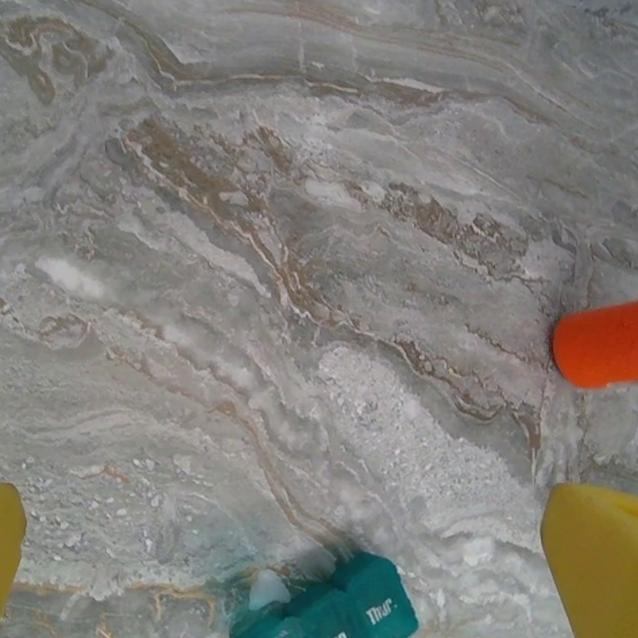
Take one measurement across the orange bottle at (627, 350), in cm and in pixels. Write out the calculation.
True size ≈ 4.8 cm
Endpoints: (624, 304), (630, 382)
Size in pixels = √((630 - 624)² + (382 - 304)²) = 78 px
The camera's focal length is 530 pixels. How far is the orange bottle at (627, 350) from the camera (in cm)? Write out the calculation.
Depth = focal length · true size / size in pixels = 530 · 4.8 / 78 = 32.6 cm
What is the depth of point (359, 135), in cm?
33.8
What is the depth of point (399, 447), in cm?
30.4
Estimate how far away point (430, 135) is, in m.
0.361
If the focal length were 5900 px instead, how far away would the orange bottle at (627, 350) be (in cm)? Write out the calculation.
Depth = focal length · true size / size in pixels = 5900 · 4.8 / 78 = 363.1 cm
